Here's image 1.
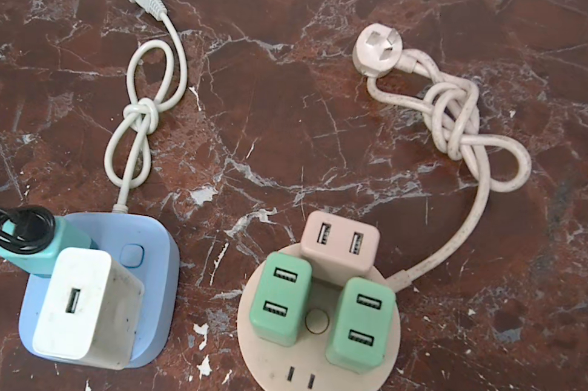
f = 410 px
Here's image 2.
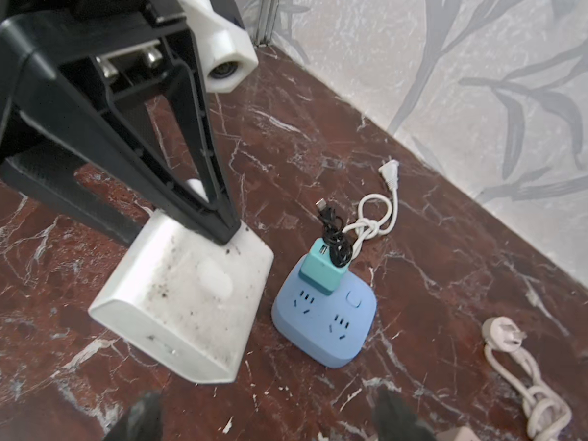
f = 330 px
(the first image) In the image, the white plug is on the left.
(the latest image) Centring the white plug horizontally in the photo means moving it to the right.
